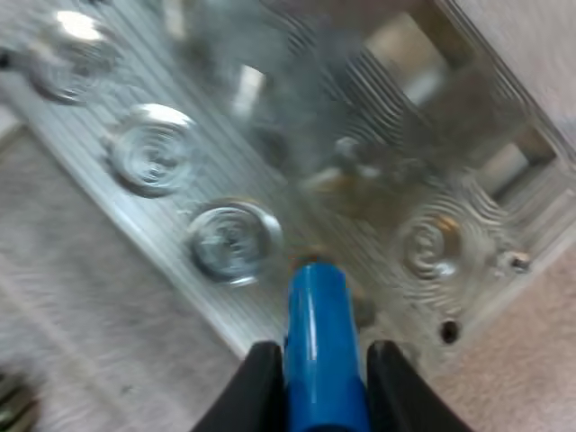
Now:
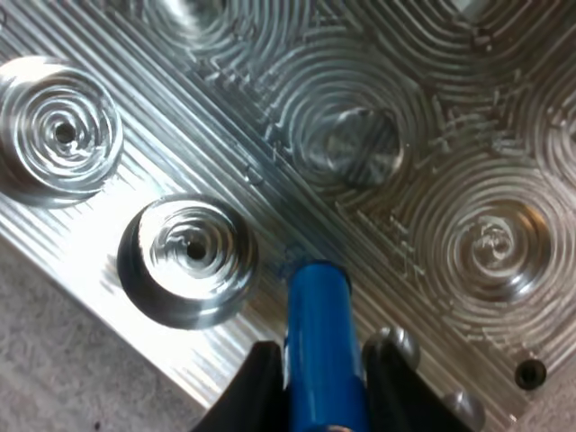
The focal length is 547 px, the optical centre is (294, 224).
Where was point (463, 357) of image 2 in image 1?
[408, 318]
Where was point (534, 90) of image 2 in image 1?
[451, 148]
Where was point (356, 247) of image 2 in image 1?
[341, 238]
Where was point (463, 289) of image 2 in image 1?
[408, 271]
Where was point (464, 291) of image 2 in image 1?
[409, 272]
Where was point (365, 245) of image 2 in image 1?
[347, 237]
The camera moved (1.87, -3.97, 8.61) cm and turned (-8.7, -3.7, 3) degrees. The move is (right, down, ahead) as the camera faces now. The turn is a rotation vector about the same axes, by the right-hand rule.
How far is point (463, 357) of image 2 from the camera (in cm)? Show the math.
Match in image 1: (408, 318)
Lens distortion: small
Without the rotation = (408, 318) rotated by (8.7, 3.7, -3) degrees = (446, 228)
Parallax in y = 228 − 357 = -129 px
Pixels from centre = 228 − 224 = 4 px
Depth = (focal length × move down − pixels from centre × move ahead) ÷ parallax = (547 × (-3.97) − 4 × 8.61) ÷ (-129) = (-2171.59 − 34.44) ÷ (-129) = -2206.03 ÷ (-129) = 17.1 cm
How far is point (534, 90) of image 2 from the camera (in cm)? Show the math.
Match in image 1: (451, 148)
Lens distortion: small
Without the rotation = (451, 148) rotated by (8.7, 3.7, -3) degrees = (490, 49)
Parallax in x = 490 − 534 = -44 px
Pixels from centre = 490 − 294 = 196 px
Depth = (focal length × move right − pixels from centre × move ahead) ÷ parallax = (547 × 1.87 − 196 × 8.61) ÷ (-44) = (1022.89 − 1687.56) ÷ (-44) = -664.67 ÷ (-44) = 15.1 cm
